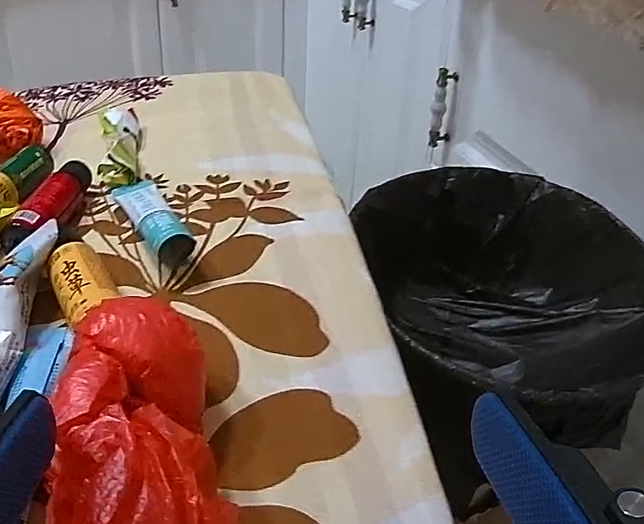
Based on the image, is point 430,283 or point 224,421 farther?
point 430,283

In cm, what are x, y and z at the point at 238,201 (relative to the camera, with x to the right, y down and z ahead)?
(-4.2, -3.1, 25.9)

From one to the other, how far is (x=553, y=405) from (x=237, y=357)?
0.604 ft

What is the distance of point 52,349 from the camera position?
168mm

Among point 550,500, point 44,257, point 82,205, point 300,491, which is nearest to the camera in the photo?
point 550,500

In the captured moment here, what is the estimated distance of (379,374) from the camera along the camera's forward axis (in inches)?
7.04

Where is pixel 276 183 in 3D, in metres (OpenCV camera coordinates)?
(-0.024, -0.042, 0.275)

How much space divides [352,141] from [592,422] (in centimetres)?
83.9

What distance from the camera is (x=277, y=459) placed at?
15.0 centimetres

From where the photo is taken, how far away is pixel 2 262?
0.17 meters

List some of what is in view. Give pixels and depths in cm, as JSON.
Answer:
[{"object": "crumpled red plastic bag", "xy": [138, 467], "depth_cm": 10.2}, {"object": "black-lined bin", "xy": [516, 282], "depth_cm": 49.4}]

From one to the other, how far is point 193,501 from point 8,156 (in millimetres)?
293

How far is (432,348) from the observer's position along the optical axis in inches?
17.37

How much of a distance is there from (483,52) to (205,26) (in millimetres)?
716

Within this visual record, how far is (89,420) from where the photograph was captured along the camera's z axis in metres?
0.11

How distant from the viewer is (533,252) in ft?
1.57

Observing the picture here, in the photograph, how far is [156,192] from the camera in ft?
0.83

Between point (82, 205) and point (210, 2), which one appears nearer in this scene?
point (82, 205)
